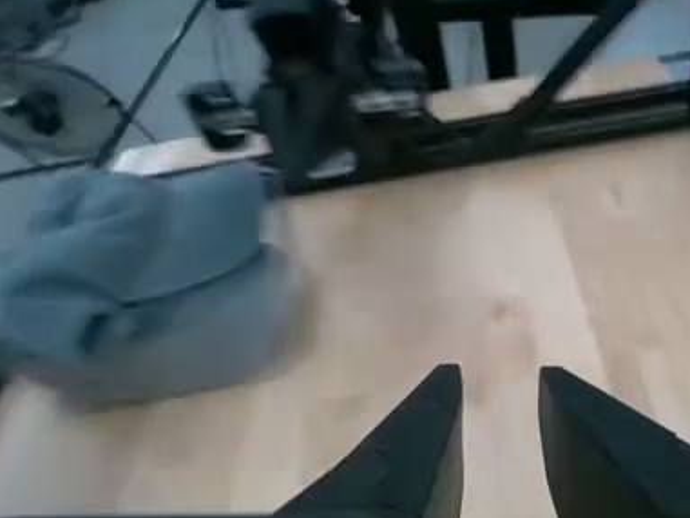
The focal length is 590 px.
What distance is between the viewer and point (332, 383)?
1.570 ft

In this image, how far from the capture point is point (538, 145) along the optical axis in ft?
2.048

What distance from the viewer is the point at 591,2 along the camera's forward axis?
76.7cm

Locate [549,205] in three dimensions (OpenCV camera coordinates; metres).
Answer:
(0.202, -0.053, 0.559)

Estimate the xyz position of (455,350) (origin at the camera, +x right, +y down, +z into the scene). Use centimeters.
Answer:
(9.0, 7.4, 46.5)

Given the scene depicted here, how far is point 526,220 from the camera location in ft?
1.817

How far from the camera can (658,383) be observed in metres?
0.388

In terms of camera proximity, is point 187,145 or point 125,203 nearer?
point 125,203

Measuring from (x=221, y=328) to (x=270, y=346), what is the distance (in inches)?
1.80

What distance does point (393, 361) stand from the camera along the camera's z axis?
476 mm

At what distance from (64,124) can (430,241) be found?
2.574 meters

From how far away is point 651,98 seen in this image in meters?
0.617

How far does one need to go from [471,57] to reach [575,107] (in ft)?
0.976

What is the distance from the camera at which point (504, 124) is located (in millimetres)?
638

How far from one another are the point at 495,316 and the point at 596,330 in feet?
0.274

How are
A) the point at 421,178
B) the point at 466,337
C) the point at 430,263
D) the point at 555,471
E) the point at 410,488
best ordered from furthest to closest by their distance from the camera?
1. the point at 421,178
2. the point at 430,263
3. the point at 466,337
4. the point at 555,471
5. the point at 410,488

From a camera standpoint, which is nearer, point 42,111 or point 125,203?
point 125,203

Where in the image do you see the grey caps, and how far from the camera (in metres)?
(143, 285), 0.476 metres
